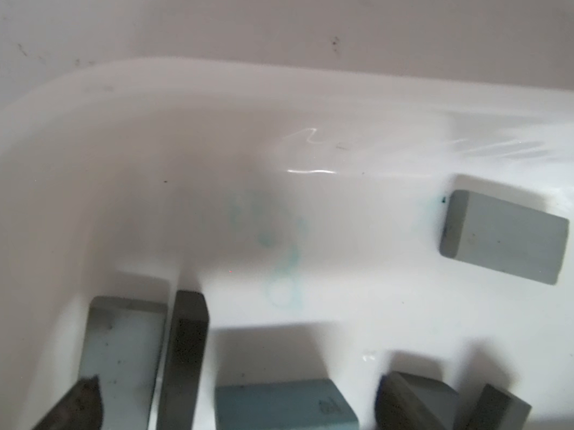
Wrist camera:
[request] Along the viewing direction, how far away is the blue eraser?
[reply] 0.116 m
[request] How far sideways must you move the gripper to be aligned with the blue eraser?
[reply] 0.016 m right
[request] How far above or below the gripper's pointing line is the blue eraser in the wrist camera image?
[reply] 0.027 m down
